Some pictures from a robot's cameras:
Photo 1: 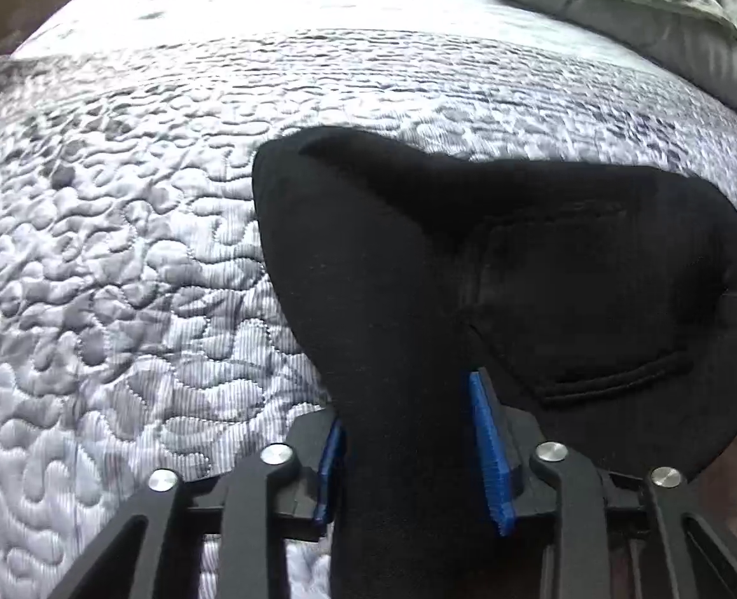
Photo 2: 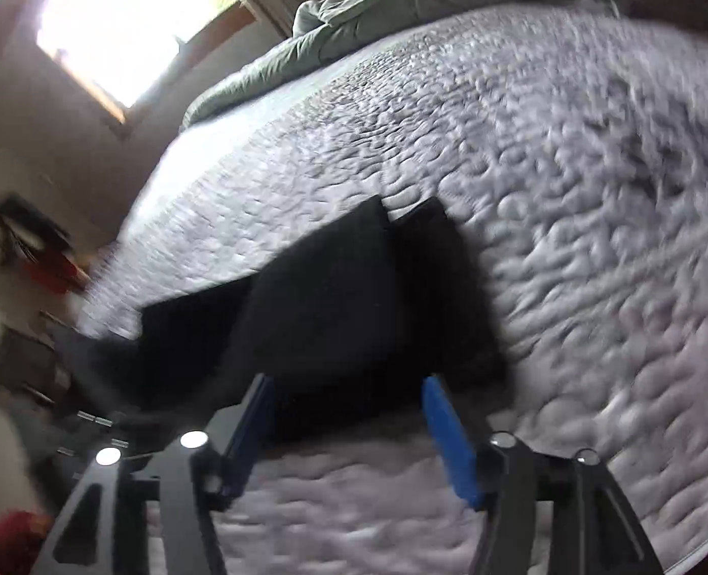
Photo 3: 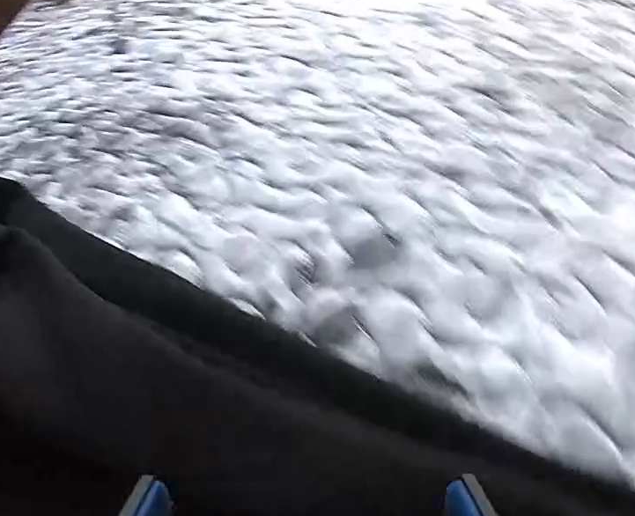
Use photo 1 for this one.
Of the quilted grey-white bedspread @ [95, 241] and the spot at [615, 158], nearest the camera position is the quilted grey-white bedspread @ [95, 241].
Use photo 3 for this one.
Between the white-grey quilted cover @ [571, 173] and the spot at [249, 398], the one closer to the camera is the spot at [249, 398].
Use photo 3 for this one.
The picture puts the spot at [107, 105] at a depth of 0.361 m.
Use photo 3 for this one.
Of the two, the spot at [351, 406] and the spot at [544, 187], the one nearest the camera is the spot at [351, 406].
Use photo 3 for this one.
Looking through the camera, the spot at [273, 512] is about 0.149 m away.
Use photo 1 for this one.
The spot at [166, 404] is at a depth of 0.148 m.
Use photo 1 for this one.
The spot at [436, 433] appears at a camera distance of 0.114 m.
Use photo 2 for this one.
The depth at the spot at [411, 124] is 0.277 m.
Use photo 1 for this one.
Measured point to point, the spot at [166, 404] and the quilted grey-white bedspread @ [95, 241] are 0.111 m apart.
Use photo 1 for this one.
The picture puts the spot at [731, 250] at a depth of 0.153 m.
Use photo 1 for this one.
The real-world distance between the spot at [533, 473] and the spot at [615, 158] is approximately 0.335 m.
